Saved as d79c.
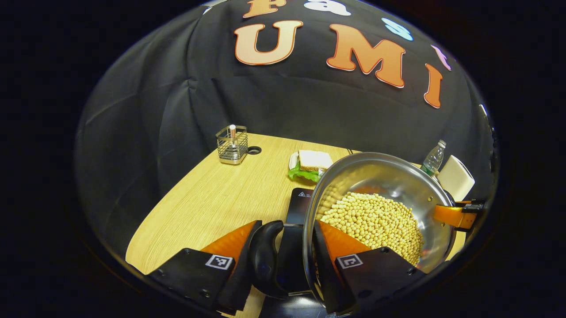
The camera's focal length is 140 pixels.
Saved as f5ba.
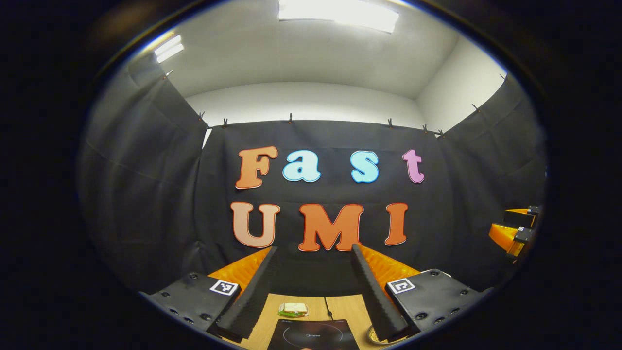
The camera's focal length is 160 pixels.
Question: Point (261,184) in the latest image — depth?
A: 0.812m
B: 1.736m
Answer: A: 0.812m

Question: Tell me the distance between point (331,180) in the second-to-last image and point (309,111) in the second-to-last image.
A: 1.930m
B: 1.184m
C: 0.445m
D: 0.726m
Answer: C: 0.445m

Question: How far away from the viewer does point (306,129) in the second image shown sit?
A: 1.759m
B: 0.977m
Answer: B: 0.977m

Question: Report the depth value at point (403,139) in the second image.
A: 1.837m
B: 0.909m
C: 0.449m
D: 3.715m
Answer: B: 0.909m

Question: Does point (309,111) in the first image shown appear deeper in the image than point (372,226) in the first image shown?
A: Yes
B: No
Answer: A: Yes

